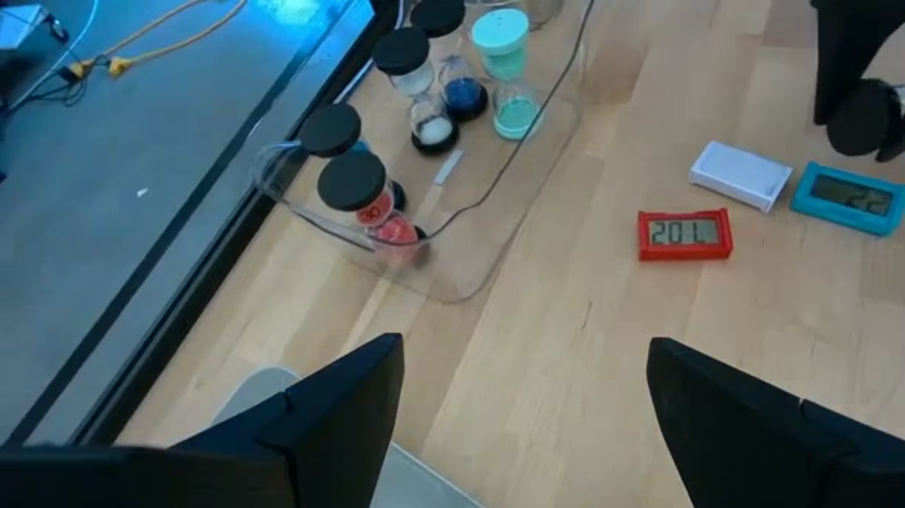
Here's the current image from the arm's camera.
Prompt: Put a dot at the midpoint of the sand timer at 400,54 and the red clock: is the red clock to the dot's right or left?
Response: right

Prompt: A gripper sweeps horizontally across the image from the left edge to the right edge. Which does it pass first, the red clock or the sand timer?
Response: the sand timer

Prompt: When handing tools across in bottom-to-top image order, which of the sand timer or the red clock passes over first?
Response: the red clock

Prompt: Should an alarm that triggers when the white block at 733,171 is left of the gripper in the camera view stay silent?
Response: yes

